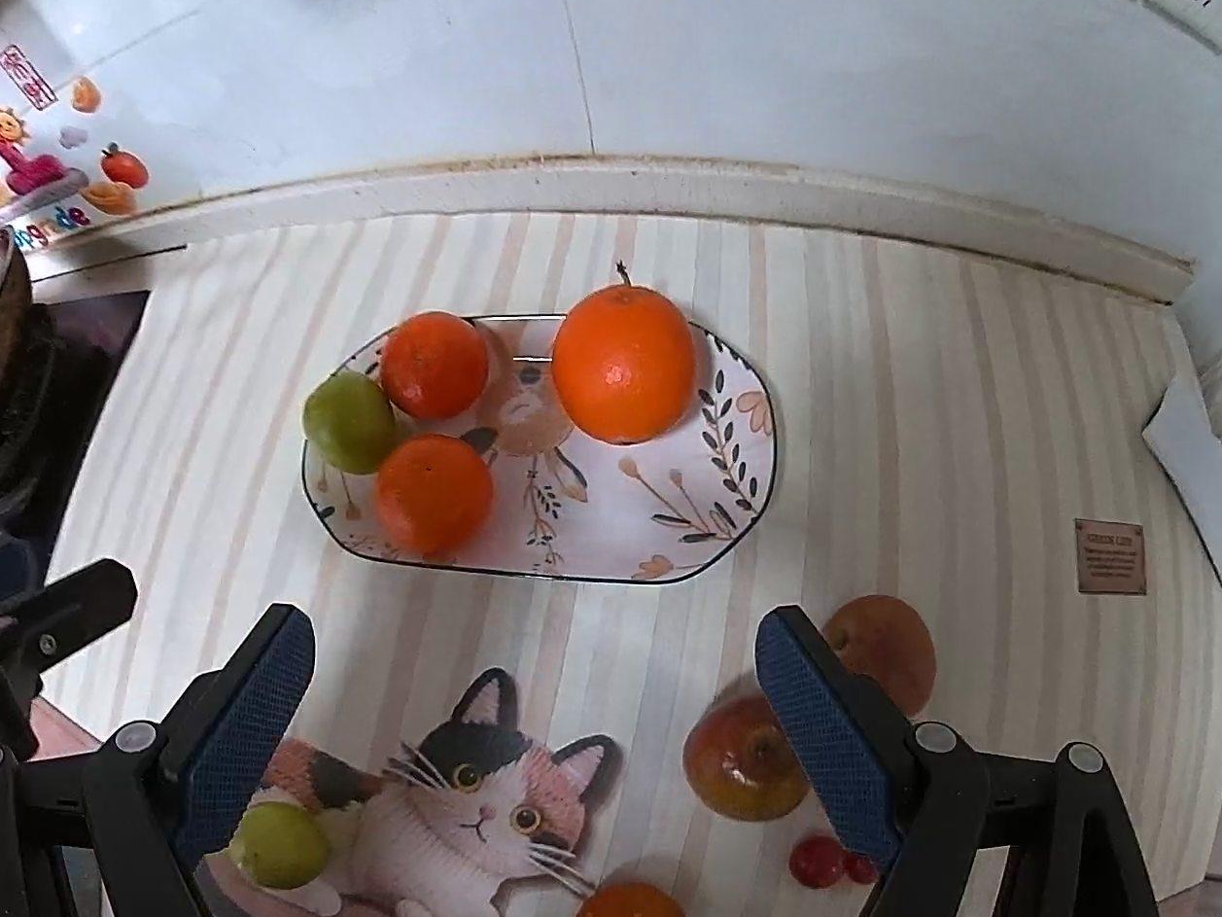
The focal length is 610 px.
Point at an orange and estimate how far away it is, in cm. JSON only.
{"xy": [431, 485], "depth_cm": 30.6}
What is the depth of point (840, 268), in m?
0.369
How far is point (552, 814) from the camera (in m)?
0.277
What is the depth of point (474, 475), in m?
0.317
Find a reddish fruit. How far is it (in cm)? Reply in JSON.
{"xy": [820, 855], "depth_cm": 22.5}
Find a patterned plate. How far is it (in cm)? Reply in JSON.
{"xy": [582, 508], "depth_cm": 33.4}
